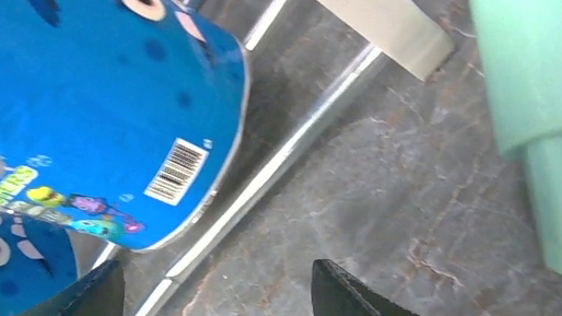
In the left-right direction, the chrome rod @ (358, 77) is displaced from the claw by 5.6 centimetres right.
The side-to-side move that centers the gripper on the blue toy @ (80, 124) is 4.5 centimetres left.
In the pointing direction, the distance still to close between the jaws and the blue toy @ (80, 124) is 3.9 centimetres.
